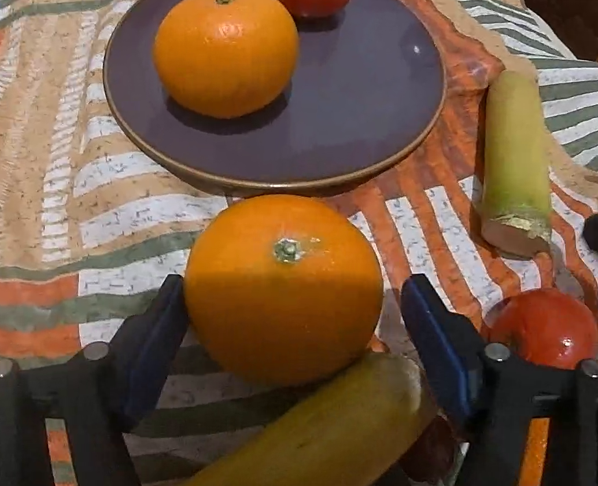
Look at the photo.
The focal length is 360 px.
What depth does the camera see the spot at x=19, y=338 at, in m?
0.114
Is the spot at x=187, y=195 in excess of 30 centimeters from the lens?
Nope.
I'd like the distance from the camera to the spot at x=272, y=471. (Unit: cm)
8.3
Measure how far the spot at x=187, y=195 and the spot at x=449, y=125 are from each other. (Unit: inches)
5.5
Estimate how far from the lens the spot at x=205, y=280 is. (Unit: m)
0.099
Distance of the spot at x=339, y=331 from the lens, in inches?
3.8
